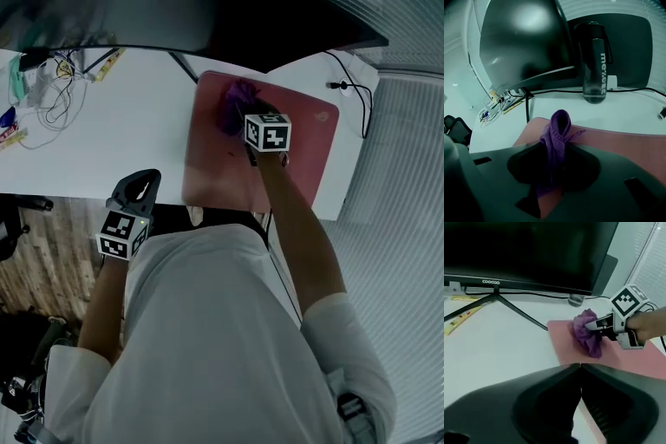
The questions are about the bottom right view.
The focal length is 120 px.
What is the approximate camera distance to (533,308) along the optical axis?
436mm

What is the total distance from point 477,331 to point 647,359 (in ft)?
1.80

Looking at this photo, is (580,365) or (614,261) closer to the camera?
(580,365)

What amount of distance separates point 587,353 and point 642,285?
2.124 feet

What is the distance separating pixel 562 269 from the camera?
301 mm

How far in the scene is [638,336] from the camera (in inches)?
10.25

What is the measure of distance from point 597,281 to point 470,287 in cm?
57.1

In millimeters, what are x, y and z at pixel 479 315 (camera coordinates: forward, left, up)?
(344, 226, 42)

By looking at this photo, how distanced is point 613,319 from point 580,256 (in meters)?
0.20

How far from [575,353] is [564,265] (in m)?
0.24

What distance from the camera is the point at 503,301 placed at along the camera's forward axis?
384 millimetres

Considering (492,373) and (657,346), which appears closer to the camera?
(492,373)

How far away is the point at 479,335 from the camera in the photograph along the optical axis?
0.985 ft

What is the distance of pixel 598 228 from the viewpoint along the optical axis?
22.9cm

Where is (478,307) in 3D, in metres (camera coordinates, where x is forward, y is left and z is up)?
(0.357, 0.244, 0.071)

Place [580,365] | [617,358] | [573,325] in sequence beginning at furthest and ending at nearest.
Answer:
1. [573,325]
2. [617,358]
3. [580,365]

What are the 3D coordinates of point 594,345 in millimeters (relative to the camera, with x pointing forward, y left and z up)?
(350, -116, -40)

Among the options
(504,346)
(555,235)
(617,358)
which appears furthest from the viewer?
(617,358)

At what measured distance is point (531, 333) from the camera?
35.1 centimetres

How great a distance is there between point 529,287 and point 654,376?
48.1 cm

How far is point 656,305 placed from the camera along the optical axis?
1.768ft

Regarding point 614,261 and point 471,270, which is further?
point 614,261

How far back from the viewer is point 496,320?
1.148 ft
